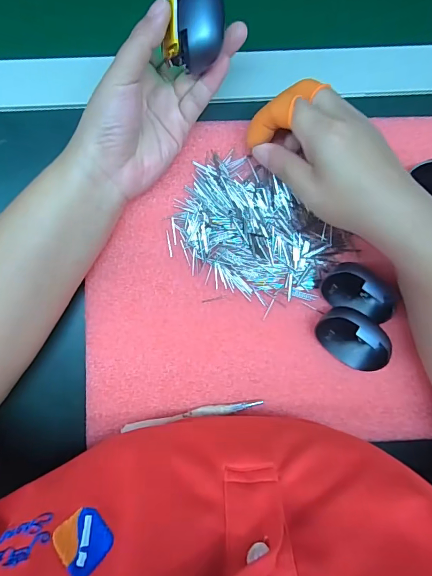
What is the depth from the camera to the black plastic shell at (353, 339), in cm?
29.8
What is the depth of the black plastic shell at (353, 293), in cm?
29.9
